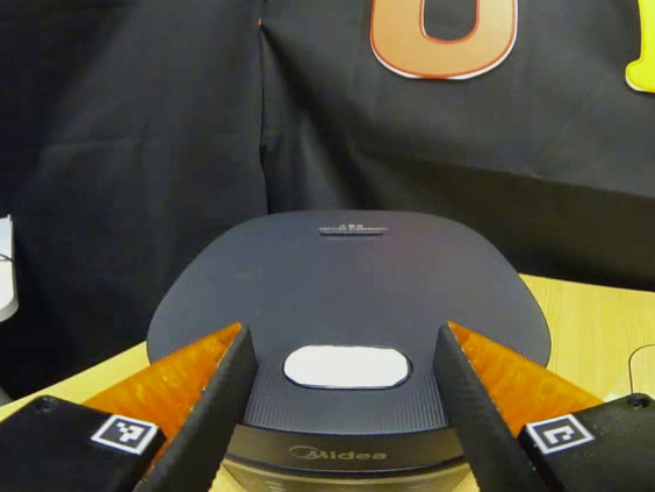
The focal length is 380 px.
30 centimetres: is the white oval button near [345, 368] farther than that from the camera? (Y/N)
N
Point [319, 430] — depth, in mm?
About 124 millimetres
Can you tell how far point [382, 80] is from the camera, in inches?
About 22.4 inches
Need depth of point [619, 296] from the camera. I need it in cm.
About 42.1 centimetres
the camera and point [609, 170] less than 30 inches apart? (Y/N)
Y
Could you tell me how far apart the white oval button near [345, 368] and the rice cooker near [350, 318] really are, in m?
About 0.035 metres
